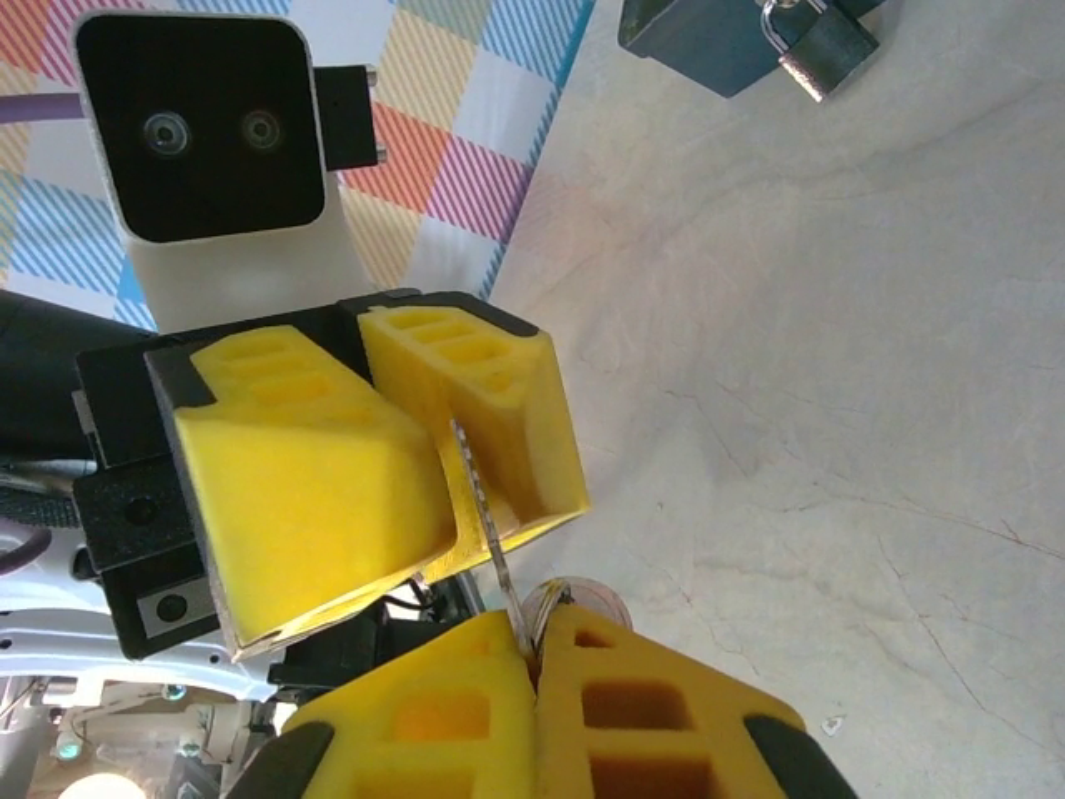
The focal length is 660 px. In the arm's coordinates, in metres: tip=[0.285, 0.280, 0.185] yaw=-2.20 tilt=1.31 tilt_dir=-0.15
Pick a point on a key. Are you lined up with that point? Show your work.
Key: at (488, 533)
Where the gripper would land if lowered vertically: (535, 648)
Offset right in the image ~ 0.010 m (measured in the arm's xy plane; from this camera angle, the point appears left of the landing spot)
Offset up in the image ~ 0.011 m
Image right, in the arm's axes = (cos(yaw), sin(yaw)) = (cos(-2.20), sin(-2.20)) = (-0.589, -0.808)
Image up, in the arm's axes = (-sin(yaw), cos(yaw)) = (0.808, -0.589)
Move = offset right * image right + offset up * image up = 0.010 * (-0.589, -0.808) + 0.011 * (0.808, -0.589) = (0.003, -0.015) m
Goal = tip + move = (0.285, 0.280) + (0.003, -0.015) = (0.288, 0.265) m
Distance to move = sqrt(0.003**2 + (-0.015)**2) = 0.015 m
Lined up (within 0.02 m)? 0.015 < 0.02, so yes
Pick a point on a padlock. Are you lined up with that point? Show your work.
Padlock: at (809, 55)
Where the gripper would land if lowered vertically: (535, 648)
Offset right in the image ~ 0.008 m
Offset up in the image ~ 0.267 m
Image right, in the arm's axes = (cos(yaw), sin(yaw)) = (cos(-2.20), sin(-2.20)) = (-0.589, -0.808)
Image up, in the arm's axes = (-sin(yaw), cos(yaw)) = (0.808, -0.589)
Move = offset right * image right + offset up * image up = 0.008 * (-0.589, -0.808) + 0.267 * (0.808, -0.589) = (0.211, -0.164) m
Goal = tip + move = (0.285, 0.280) + (0.211, -0.164) = (0.496, 0.116) m
Distance to move = sqrt(0.211**2 + (-0.164)**2) = 0.267 m
Lined up (within 0.02 m)? 0.267 >= 0.02, so no
